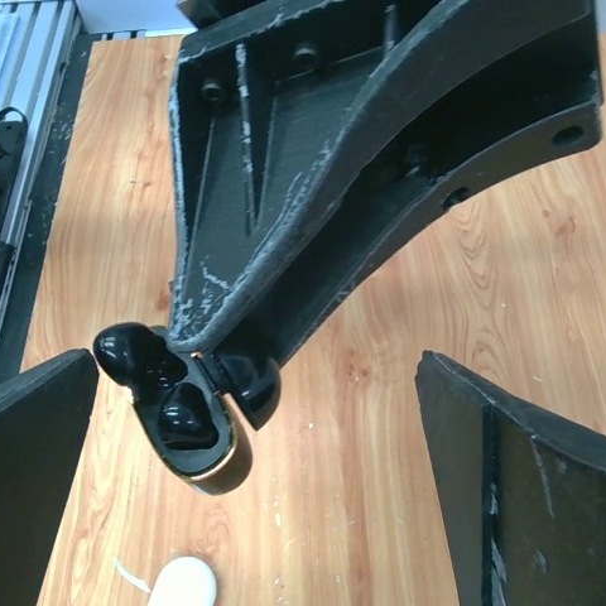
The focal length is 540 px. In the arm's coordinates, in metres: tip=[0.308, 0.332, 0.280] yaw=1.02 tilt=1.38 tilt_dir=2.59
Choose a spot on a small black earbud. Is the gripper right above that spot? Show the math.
Small black earbud: pixel (187, 432)
Spot straight below the gripper: (251, 365)
Gap right in the picture ≈ -0.016 m
Gap up in the picture ≈ -0.019 m
Picture right, in the arm's axes = (cos(yaw), sin(yaw)) = (cos(1.02), sin(1.02)) = (0.523, 0.852)
Picture up, in the arm's axes = (-sin(yaw), cos(yaw)) = (-0.852, 0.523)
Move = gap right * picture right + gap up * picture up = -0.016 * (0.523, 0.852) + (-0.019) * (-0.852, 0.523) = (0.008, -0.024) m
Target = tip + move = (0.308, 0.332) + (0.008, -0.024) = (0.316, 0.308) m
Distance to move = sqrt(0.008^2 + (-0.024)^2) = 0.025 m
Lined up (within 0.02 m)? 0.025 >= 0.02, so no
